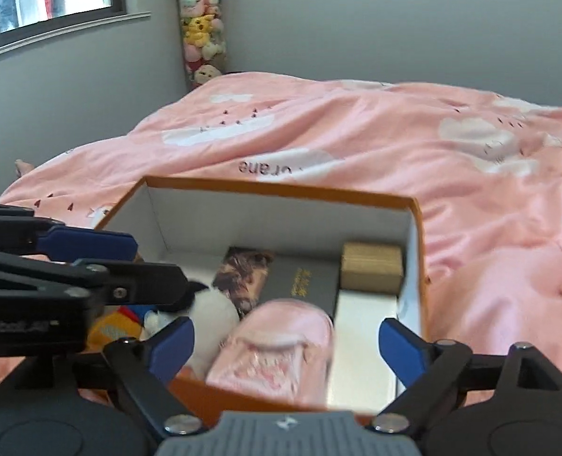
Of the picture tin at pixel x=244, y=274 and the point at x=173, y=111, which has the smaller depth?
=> picture tin at pixel x=244, y=274
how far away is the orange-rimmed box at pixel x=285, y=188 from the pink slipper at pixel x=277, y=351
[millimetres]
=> 157
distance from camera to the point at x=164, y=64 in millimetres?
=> 1892
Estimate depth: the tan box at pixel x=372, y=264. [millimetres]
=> 323
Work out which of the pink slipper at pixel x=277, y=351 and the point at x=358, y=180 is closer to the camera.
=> pink slipper at pixel x=277, y=351
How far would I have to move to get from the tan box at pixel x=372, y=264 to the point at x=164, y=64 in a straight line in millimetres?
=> 2032
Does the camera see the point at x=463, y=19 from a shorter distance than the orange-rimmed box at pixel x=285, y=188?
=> No.
